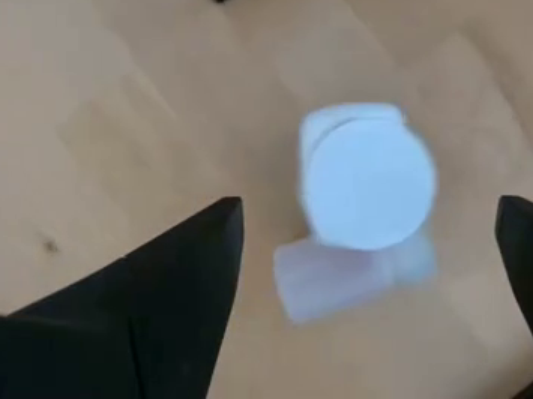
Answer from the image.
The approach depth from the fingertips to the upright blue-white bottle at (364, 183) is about 3.4 cm.
